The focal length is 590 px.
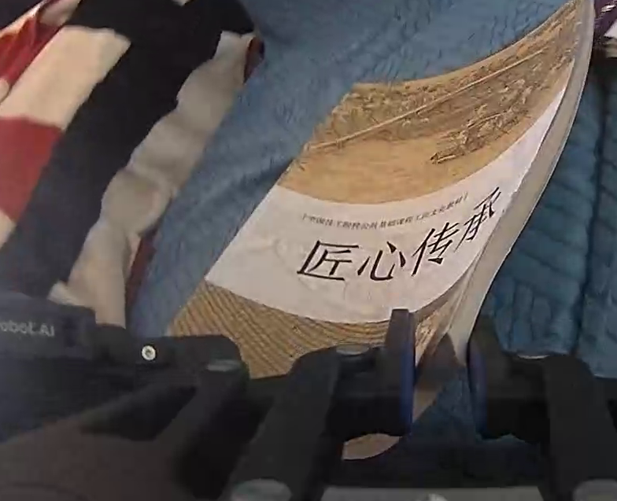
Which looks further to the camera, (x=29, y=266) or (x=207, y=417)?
(x=29, y=266)

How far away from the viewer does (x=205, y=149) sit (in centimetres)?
52.5

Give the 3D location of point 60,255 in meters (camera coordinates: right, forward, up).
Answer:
(-0.197, 0.433, -0.007)

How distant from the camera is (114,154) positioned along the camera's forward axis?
0.47m

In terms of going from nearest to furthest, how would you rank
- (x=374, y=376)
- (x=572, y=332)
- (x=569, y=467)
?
(x=569, y=467) → (x=374, y=376) → (x=572, y=332)

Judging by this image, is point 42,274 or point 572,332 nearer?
point 572,332

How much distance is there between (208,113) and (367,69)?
6.94 inches

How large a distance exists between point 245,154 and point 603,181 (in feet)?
0.98

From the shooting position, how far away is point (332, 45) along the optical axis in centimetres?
47.8

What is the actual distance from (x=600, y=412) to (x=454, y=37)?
0.36 m

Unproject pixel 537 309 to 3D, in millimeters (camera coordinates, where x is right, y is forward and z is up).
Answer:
(97, 236, -26)

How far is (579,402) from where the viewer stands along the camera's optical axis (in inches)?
2.97

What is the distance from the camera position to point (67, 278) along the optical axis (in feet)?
1.43

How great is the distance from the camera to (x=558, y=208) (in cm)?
25.4

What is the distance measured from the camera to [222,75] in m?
0.54

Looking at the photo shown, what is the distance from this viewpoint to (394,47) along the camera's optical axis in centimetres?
42.0

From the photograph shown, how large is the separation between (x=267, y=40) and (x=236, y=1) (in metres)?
0.05

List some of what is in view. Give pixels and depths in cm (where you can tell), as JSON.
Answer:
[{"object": "striped blanket", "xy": [31, 95], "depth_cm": 44.8}, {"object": "book", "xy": [417, 205]}]
